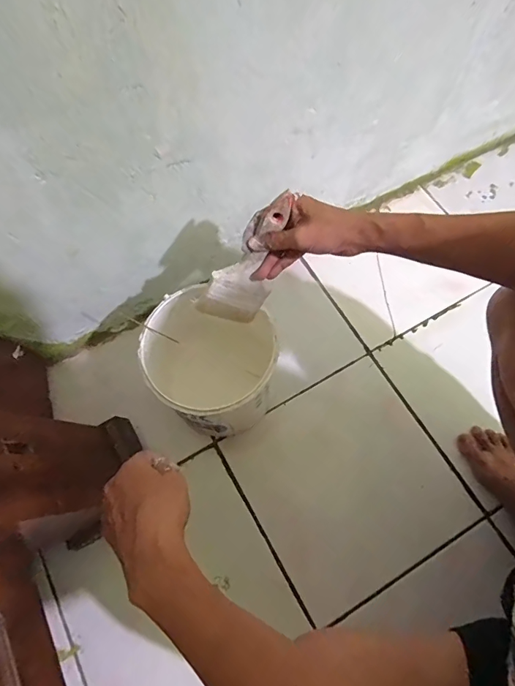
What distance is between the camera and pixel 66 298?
639 millimetres

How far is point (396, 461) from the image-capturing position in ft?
2.230

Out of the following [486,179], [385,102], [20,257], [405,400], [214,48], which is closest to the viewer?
[214,48]

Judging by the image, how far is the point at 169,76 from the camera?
417 millimetres

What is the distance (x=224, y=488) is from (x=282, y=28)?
595 mm

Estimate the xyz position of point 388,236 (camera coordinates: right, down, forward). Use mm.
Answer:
(128, -105, 414)

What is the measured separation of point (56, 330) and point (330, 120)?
1.724 feet

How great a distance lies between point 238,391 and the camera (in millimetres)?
699

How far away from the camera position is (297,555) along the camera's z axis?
626 millimetres

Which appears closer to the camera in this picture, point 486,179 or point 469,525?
point 469,525

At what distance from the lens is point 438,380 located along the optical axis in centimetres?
71.4

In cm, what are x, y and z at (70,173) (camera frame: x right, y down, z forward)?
(-20.3, -18.4, 45.8)

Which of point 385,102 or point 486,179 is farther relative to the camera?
point 486,179

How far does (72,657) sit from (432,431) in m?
0.617

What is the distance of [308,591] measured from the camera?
0.604m

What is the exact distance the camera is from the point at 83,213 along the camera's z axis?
51.4 centimetres

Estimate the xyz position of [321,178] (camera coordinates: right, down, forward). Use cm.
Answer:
(10.6, -27.3, 69.9)

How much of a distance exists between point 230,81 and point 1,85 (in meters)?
0.224

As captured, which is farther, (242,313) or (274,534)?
(274,534)

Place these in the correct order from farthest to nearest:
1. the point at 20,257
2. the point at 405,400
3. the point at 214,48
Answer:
1. the point at 405,400
2. the point at 20,257
3. the point at 214,48

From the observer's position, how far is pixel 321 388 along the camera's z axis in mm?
715

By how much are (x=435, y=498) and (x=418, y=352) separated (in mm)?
237

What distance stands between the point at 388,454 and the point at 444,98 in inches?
23.14
